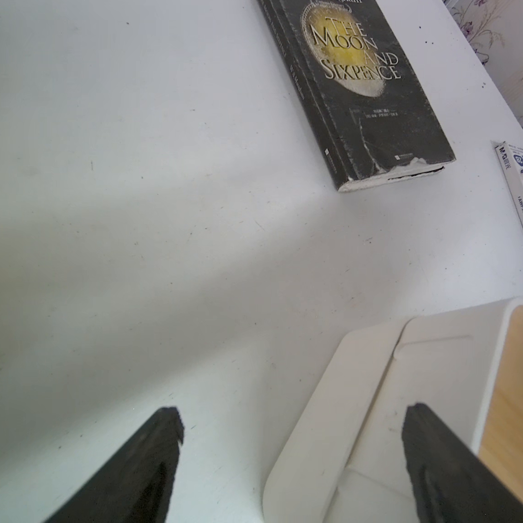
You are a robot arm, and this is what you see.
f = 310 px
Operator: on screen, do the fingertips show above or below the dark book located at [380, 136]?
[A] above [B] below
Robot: [B]
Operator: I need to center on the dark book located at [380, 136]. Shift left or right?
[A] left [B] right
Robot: [B]
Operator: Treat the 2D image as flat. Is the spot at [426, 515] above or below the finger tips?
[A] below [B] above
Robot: [A]
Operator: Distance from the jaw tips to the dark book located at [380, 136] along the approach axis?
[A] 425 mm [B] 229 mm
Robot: [B]
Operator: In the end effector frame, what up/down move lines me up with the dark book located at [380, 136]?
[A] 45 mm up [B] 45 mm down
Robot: [A]
